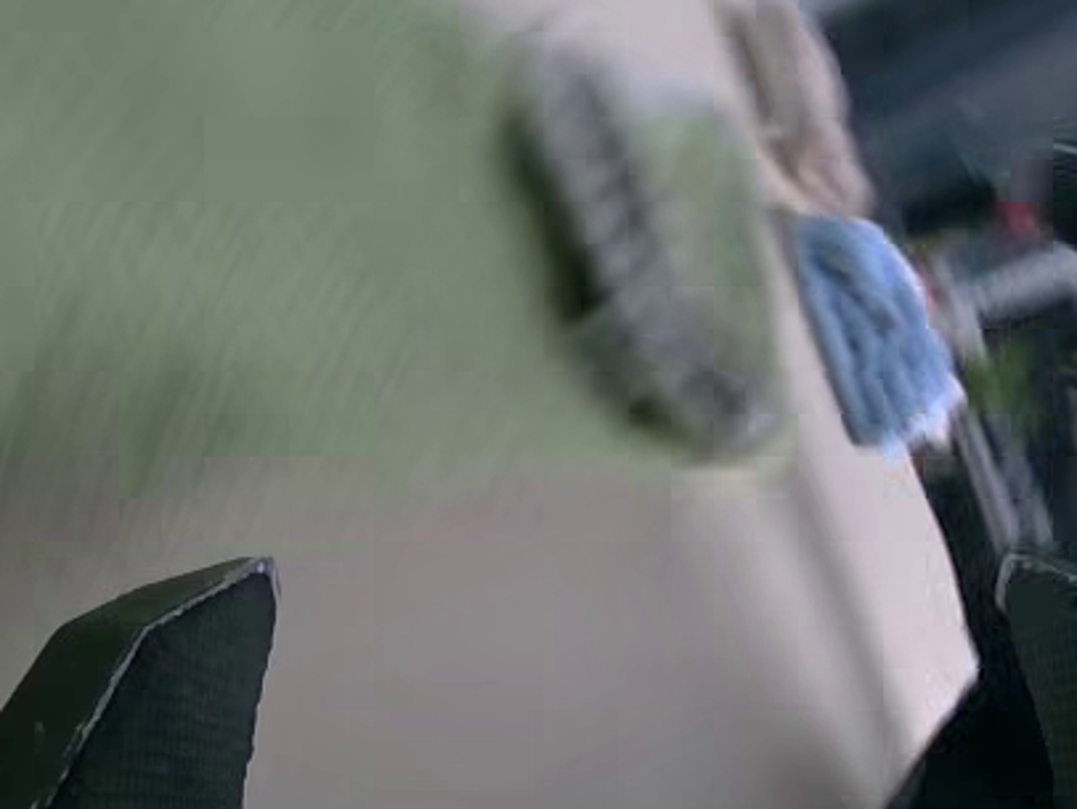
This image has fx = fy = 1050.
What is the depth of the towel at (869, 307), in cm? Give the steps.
True size ≈ 13.9 cm
Endpoints: (841, 220), (914, 442)
Apparent size = √((914 - 841)² + (442 - 220)²) = 234 px
Distance from the camera = focal length · true size / apparent size = 1050 · 13.9 / 234 = 62.4 cm
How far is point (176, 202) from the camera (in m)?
0.127
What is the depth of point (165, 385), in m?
0.116
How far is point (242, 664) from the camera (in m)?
0.091
